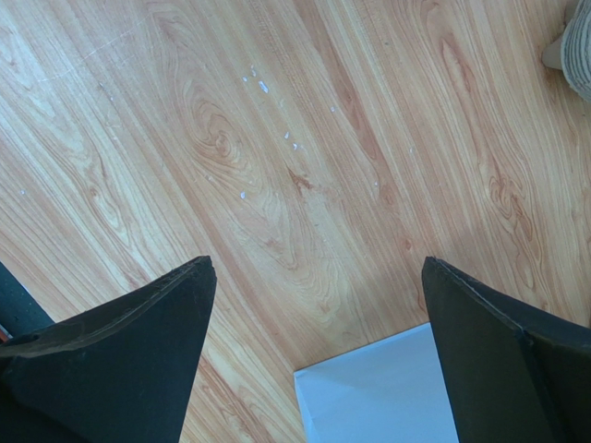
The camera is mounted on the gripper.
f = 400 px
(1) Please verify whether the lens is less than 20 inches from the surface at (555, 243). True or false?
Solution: true
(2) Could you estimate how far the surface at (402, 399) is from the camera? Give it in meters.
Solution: Roughly 0.285 meters from the viewpoint.
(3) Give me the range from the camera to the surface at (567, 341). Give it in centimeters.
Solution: That's 6.6 centimeters.
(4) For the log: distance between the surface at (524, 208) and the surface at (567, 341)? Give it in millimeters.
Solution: Looks like 342 millimeters.
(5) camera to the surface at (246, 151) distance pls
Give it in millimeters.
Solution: 294 millimeters.
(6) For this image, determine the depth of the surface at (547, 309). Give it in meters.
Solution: 0.398 meters.
